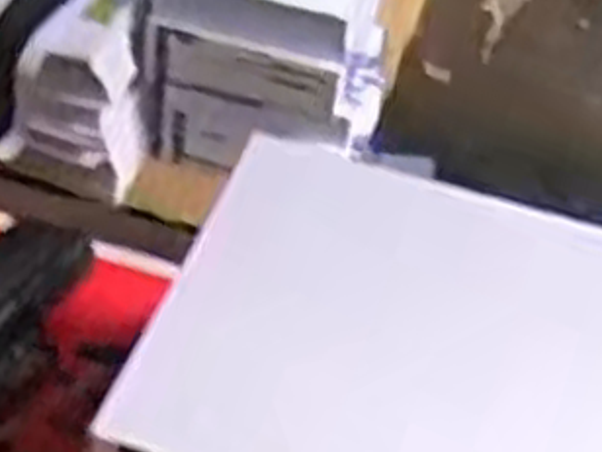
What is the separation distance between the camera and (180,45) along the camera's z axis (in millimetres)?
1591

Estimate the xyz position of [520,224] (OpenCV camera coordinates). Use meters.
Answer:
(0.095, -0.001, 0.580)

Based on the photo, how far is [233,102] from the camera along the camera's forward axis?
5.396 ft

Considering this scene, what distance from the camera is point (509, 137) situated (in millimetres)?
2058

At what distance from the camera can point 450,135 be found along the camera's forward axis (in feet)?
6.799

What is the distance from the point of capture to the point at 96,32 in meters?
1.584

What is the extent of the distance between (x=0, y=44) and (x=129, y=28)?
5.99 inches

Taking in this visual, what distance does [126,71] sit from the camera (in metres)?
1.613

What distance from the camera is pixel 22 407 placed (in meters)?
0.599

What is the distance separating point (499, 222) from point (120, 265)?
20.2 cm

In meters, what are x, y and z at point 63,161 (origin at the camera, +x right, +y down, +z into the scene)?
(-0.289, -0.079, 1.631)

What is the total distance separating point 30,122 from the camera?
1.609 metres

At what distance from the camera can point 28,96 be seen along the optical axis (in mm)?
1594

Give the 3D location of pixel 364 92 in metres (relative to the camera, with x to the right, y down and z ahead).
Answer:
(0.076, -0.160, 1.606)
